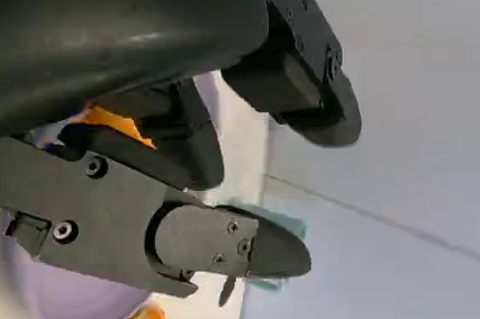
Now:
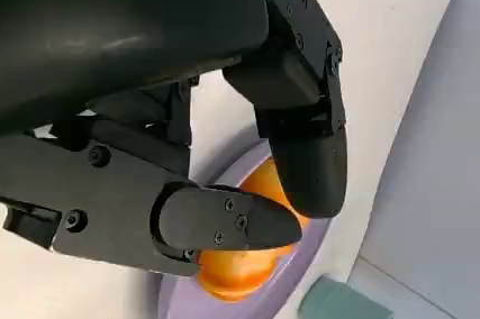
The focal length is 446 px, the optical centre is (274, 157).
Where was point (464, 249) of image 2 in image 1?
[364, 147]
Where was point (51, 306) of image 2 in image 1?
out of view
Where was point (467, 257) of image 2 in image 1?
[367, 154]
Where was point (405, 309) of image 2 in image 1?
[319, 217]
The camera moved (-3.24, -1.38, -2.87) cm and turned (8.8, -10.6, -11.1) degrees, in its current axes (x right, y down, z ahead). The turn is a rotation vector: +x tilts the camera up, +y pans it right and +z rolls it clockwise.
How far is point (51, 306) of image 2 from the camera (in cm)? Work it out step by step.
Same point in image 1: out of view, so can't triangulate
Depth by eye: about 20.7 cm
